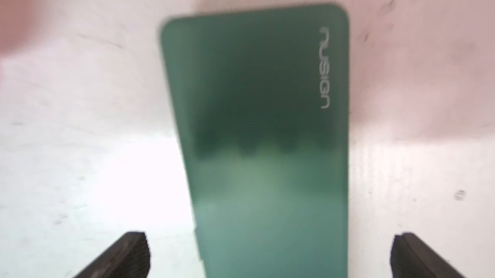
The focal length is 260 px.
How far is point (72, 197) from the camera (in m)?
0.136
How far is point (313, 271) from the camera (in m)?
0.119
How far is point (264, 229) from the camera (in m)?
0.112
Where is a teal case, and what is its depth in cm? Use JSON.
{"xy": [257, 68], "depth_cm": 9.1}
